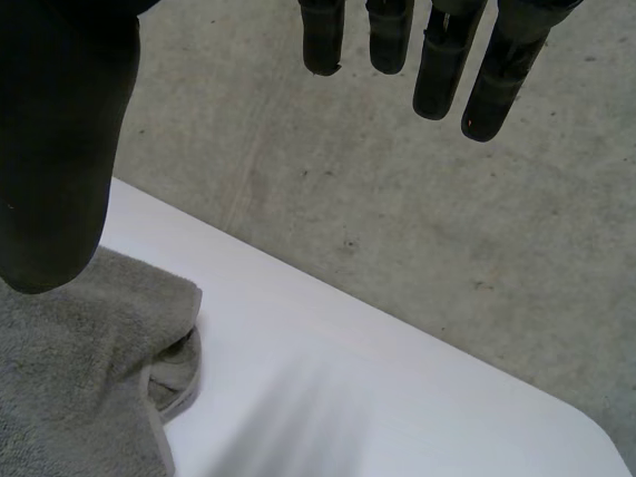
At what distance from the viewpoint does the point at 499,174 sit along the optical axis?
63.3cm

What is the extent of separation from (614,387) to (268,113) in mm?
665

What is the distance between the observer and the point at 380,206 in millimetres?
688

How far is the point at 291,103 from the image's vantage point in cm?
69.0

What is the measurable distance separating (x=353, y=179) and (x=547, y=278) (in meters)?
0.318

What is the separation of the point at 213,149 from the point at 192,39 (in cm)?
18.4

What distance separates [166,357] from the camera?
41.7 cm

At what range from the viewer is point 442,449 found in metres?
0.498

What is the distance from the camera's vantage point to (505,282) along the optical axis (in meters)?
0.665

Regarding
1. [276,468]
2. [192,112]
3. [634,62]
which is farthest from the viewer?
[192,112]

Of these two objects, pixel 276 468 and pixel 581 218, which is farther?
pixel 581 218

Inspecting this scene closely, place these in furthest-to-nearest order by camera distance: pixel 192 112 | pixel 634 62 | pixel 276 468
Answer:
1. pixel 192 112
2. pixel 634 62
3. pixel 276 468

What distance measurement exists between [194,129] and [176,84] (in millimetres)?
83

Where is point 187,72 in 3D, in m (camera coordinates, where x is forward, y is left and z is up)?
(0.724, 0.220, 0.280)

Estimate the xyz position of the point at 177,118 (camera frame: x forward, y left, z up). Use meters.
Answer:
(0.747, 0.244, 0.208)

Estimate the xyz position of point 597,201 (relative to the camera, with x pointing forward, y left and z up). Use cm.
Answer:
(60.8, -38.3, 5.2)

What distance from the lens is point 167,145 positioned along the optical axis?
76.2cm

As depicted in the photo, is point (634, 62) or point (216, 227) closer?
point (634, 62)

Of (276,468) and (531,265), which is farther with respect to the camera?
(531,265)

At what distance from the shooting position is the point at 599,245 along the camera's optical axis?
0.620 metres

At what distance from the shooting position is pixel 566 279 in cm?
64.1

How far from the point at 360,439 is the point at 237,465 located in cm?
13.9

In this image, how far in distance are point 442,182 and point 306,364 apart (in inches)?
13.08
